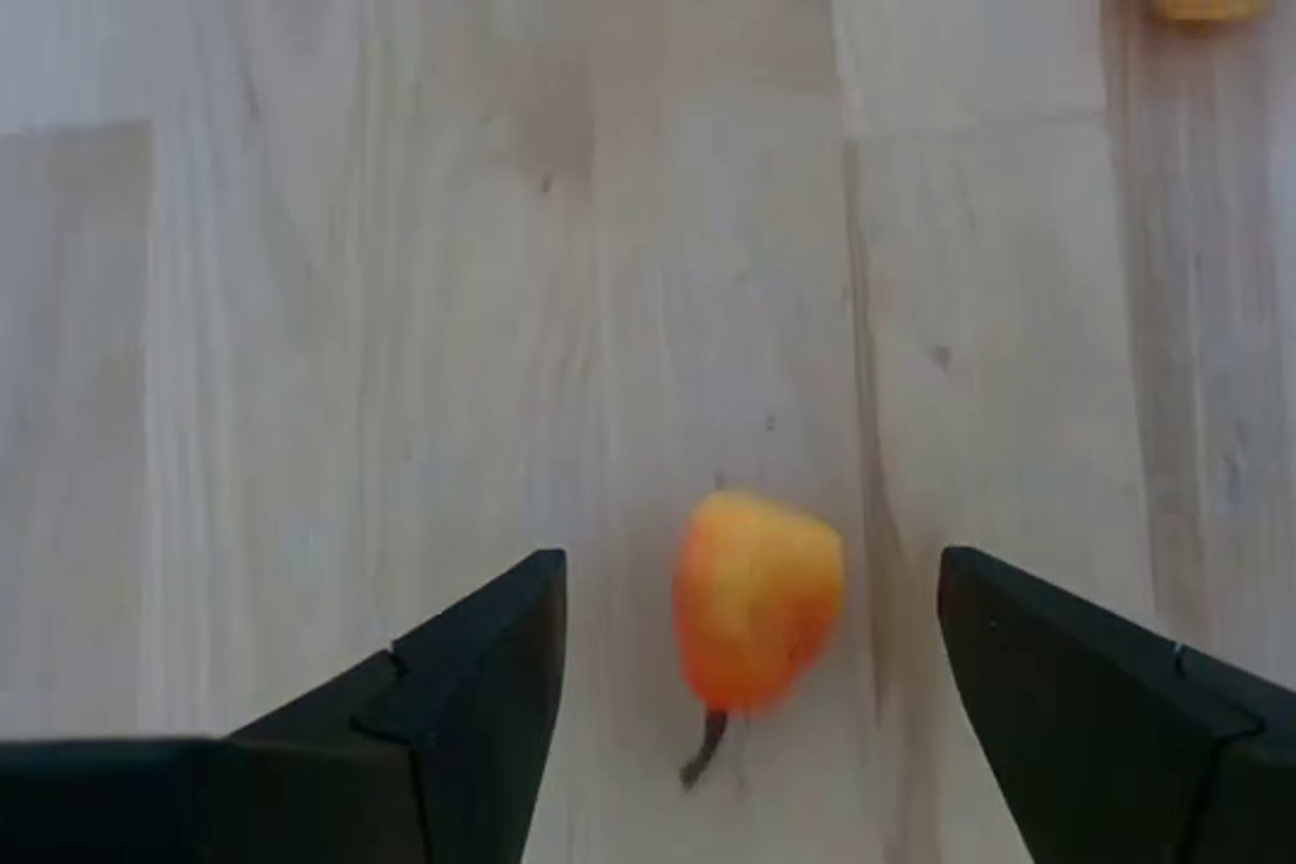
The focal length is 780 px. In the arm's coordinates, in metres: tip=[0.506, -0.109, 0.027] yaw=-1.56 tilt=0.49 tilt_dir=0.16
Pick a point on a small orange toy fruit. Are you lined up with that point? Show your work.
Small orange toy fruit: at (759, 567)
Going straight down, the gripper lands at: (749, 574)
Offset right in the picture ≈ 0.002 m
Offset up in the picture ≈ 0.001 m
Picture right, in the arm's axes = (cos(yaw), sin(yaw)) = (cos(-1.56), sin(-1.56)) = (0.011, -1.000)
Picture up, in the arm's axes = (-sin(yaw), cos(yaw)) = (1.000, 0.011)
Move = offset right × picture right + offset up × picture up = 0.002 × (0.011, -1.000) + 0.001 × (1.000, 0.011) = (0.001, -0.002) m
Goal = tip + move = (0.506, -0.109) + (0.001, -0.002) = (0.507, -0.111) m
Length of the move = √(0.001² + (-0.002)²) = 0.002 m
Lined up (within 0.02 m)? 0.002 < 0.02, so yes
